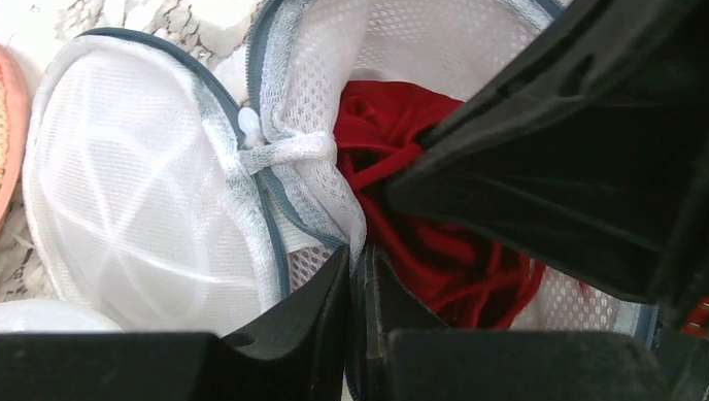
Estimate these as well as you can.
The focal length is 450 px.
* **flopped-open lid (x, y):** <143, 214>
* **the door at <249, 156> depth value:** no door in view
